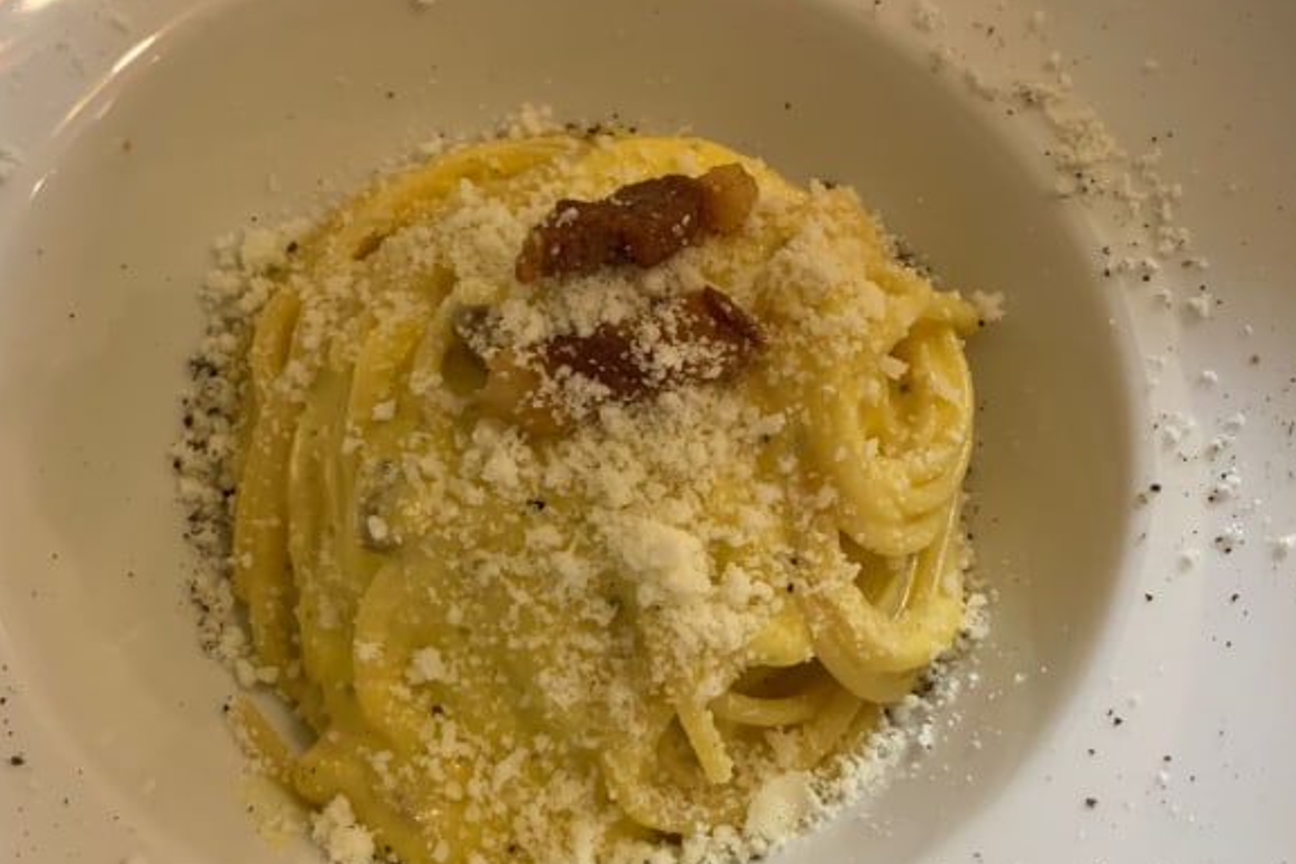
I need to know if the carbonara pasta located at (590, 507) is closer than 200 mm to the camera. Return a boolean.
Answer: false
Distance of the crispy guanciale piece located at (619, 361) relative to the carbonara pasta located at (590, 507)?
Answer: 21 mm
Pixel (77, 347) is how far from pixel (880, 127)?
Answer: 125 mm
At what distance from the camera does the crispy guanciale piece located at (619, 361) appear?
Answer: 387 mm
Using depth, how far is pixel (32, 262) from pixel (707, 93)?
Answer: 112 mm
